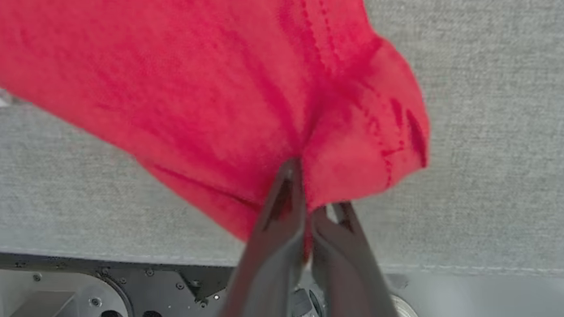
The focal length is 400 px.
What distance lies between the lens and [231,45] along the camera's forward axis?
4.68 inches

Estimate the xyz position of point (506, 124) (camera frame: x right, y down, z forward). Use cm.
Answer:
(7.3, -1.1, 12.7)

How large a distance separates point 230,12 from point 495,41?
0.267 ft

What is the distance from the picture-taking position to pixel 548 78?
0.12 m

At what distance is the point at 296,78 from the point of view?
0.12 metres

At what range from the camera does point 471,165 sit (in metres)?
0.13

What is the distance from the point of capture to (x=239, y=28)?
0.12 meters

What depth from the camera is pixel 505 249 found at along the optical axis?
5.60 inches

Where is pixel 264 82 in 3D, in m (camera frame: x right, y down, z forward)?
(-0.005, -0.023, 0.118)

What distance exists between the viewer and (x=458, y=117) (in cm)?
12.8

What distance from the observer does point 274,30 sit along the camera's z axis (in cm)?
11.6

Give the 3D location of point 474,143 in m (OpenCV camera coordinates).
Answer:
(0.063, -0.005, 0.130)

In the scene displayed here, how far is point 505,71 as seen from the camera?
12.2 centimetres

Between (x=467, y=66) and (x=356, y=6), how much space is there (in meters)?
0.04
